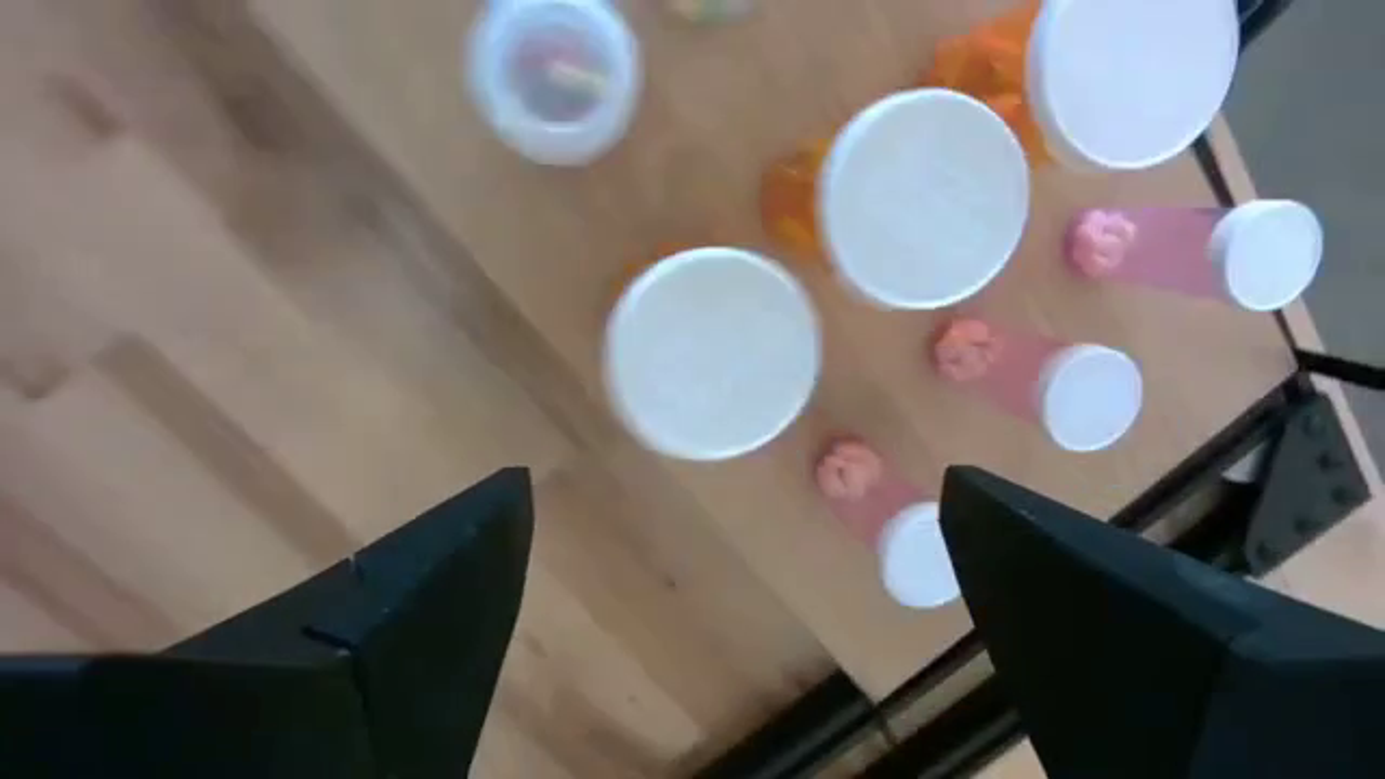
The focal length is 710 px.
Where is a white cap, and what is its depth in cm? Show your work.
Location: (925, 169)
Edge pixels: (924, 89), (924, 308)
Apparent span = 308 − 89 = 219 px
Actual span ≈ 4.4 cm
Depth = focal length × actual span ÷ apparent span = 710 × 4.4 ÷ 219 = 14.3 cm
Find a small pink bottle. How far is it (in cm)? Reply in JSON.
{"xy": [912, 533], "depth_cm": 18.1}
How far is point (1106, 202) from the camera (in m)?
0.223
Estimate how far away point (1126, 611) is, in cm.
7.0
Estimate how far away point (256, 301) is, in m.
0.233
